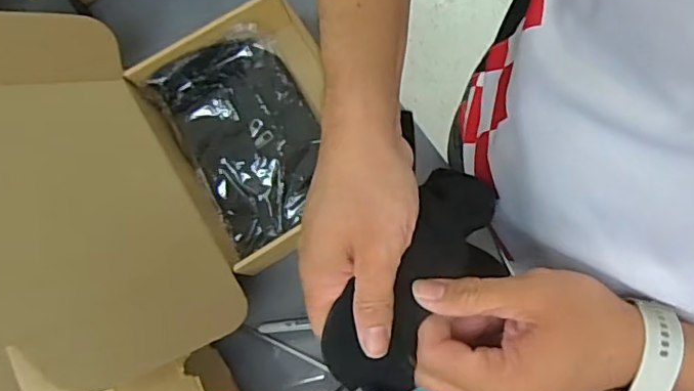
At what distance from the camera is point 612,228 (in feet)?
0.949

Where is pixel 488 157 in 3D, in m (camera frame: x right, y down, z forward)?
(0.103, -0.028, 0.399)

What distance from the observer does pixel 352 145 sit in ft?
0.995

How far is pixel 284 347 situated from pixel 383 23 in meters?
0.453

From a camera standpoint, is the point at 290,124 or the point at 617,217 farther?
the point at 290,124

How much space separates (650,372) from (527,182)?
128mm

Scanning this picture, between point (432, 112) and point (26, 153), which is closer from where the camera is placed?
point (26, 153)

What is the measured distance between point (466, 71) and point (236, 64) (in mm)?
896

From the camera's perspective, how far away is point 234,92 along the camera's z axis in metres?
0.720

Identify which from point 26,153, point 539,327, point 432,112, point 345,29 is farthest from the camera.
point 432,112

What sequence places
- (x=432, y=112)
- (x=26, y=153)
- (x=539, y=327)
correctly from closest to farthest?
(x=539, y=327)
(x=26, y=153)
(x=432, y=112)

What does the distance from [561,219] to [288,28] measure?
0.496 metres

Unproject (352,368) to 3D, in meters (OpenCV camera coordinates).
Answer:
(0.005, 0.105, 0.350)

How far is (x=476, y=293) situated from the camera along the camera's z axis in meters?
0.302

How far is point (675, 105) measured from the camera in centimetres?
22.5

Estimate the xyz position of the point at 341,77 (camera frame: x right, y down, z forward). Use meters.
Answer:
(-0.001, -0.063, 0.309)

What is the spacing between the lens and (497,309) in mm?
299

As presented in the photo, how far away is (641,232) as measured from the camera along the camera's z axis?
0.275 meters

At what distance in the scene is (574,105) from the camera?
0.293 metres

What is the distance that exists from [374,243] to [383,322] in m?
0.054

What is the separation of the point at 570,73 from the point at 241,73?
0.516 m

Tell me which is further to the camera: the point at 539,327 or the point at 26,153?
the point at 26,153

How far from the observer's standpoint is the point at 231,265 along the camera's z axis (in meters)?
0.627
